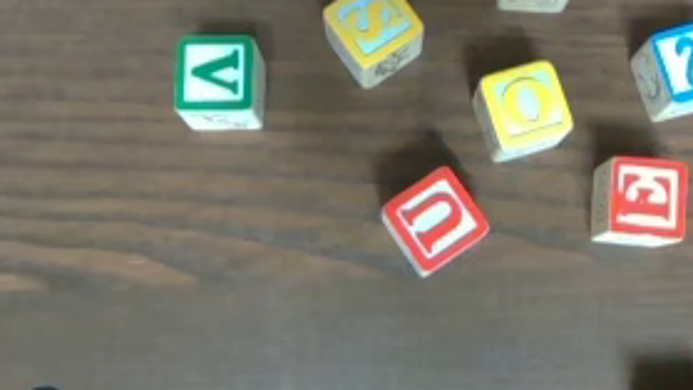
**camera to pixel 642,3 distance pls
I need it in centimeters.**
About 34.1 centimeters.

**I want to know how far pixel 627,58 is from the camera. I need it in centimeters.**
It's roughly 33.7 centimeters from the lens.

**How far apart are pixel 222,224 and pixel 271,349 in real space, point to point, in centimeters?**
It comes to 5.4 centimeters.

**Pixel 271,349 is how far from the camera, in centimeters?**
Close to 32.5 centimeters.

